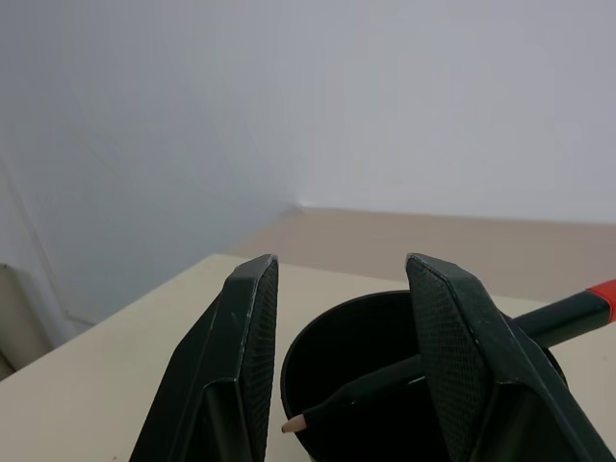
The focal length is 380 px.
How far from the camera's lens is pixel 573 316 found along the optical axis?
110mm

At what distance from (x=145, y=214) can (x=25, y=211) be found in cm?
43.6

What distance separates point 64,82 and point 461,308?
94.9 centimetres

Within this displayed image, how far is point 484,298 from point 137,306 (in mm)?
422

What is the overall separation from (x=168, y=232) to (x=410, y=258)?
0.78m

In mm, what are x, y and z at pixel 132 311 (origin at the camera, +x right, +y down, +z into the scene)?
(-192, 86, 410)

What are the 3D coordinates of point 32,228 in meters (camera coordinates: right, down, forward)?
(-0.739, -0.012, 0.998)

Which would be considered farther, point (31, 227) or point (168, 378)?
point (31, 227)

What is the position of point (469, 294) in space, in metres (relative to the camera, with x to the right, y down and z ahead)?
(0.031, 0.012, 0.072)

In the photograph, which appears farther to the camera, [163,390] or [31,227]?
[31,227]

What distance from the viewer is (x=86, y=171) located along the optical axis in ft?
2.75

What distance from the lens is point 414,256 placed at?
10.1 cm

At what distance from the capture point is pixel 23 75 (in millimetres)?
812

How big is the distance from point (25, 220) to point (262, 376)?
1165 mm

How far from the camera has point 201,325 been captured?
6.9cm

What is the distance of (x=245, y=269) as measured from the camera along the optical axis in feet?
0.28

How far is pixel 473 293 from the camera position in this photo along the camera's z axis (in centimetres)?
7.2

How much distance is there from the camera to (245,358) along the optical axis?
0.206 feet

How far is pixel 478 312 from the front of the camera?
0.220 ft

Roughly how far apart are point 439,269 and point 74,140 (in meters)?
0.94
